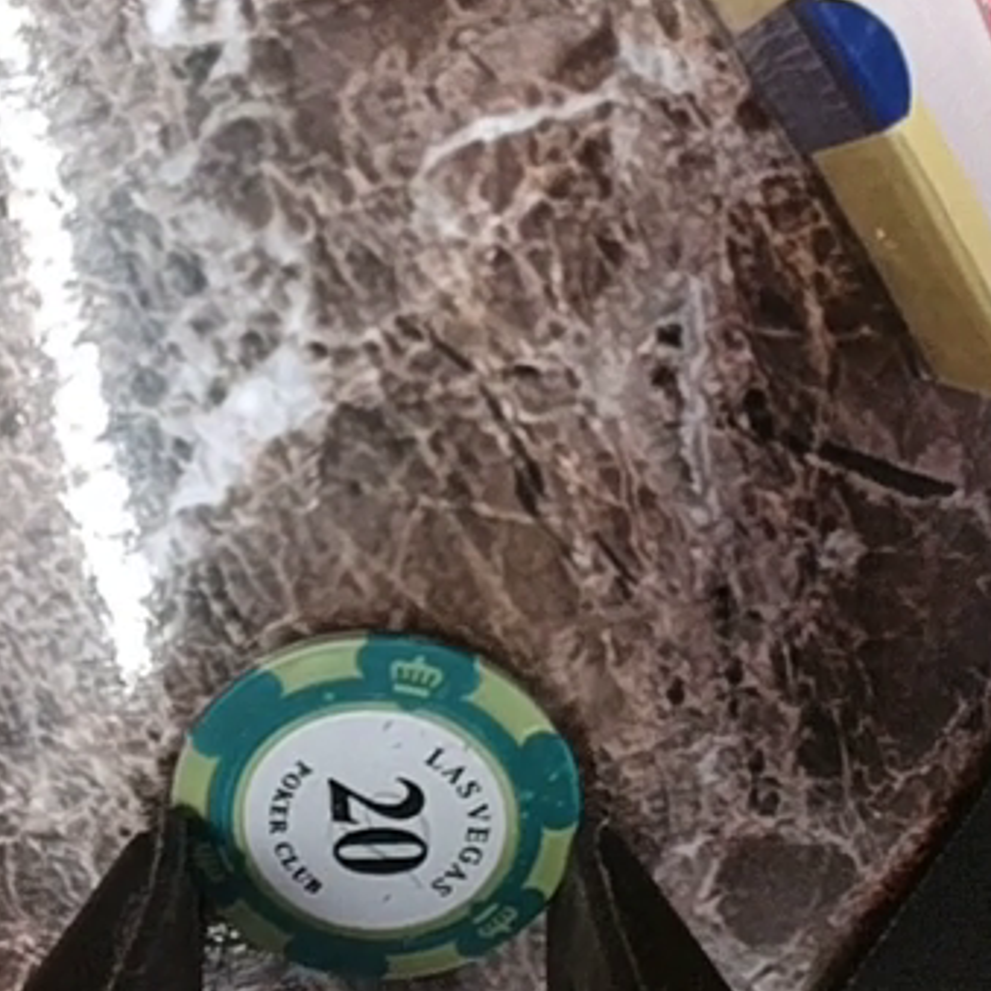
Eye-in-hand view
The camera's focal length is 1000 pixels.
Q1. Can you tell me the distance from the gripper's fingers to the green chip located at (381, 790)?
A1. Around 0.5 in

